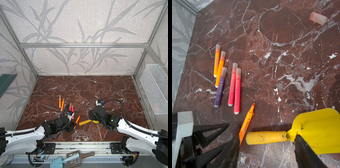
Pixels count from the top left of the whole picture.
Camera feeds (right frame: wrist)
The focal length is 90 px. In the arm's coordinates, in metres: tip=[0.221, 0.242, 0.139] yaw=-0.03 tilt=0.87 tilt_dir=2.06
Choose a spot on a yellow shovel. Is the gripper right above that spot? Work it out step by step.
Yellow shovel: pixel (320, 129)
Spot straight below the gripper: (292, 125)
Offset right in the image ≈ 0.046 m
Offset up in the image ≈ -0.005 m
Image right, in the arm's axes = (cos(yaw), sin(yaw)) = (cos(-0.03), sin(-0.03)) = (1.000, -0.030)
Image up, in the arm's axes = (-sin(yaw), cos(yaw)) = (0.030, 1.000)
Move = offset right * image right + offset up * image up = 0.046 * (1.000, -0.030) + (-0.005) * (0.030, 1.000) = (0.046, -0.006) m
New position = tip + move = (0.221, 0.242) + (0.046, -0.006) = (0.267, 0.236) m
Distance to move = sqrt(0.046^2 + (-0.006)^2) = 0.046 m
Lined up (within 0.02 m)? 0.046 >= 0.02, so no
